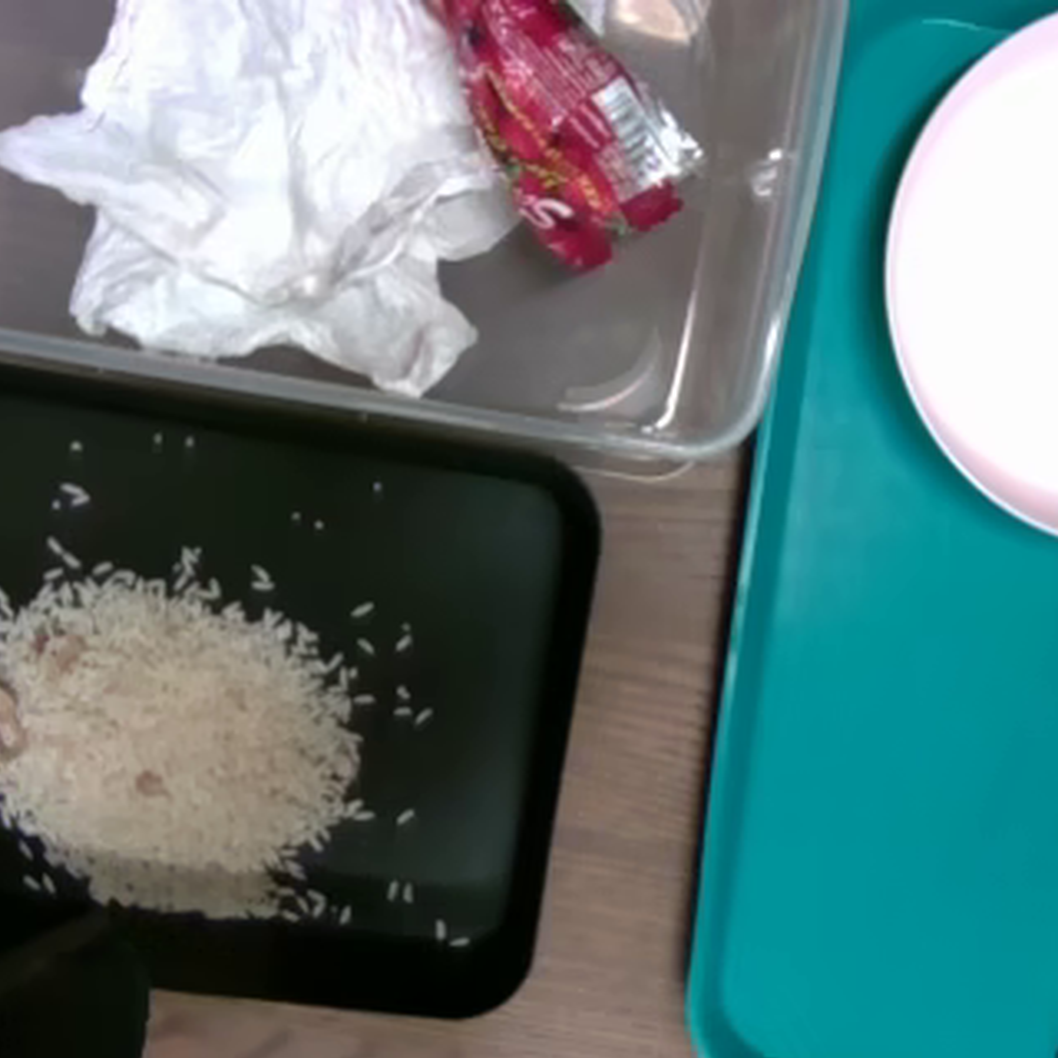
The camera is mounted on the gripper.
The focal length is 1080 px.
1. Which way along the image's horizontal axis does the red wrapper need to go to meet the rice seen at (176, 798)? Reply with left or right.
left
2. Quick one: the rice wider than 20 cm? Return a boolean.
false
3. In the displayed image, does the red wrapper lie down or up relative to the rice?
up
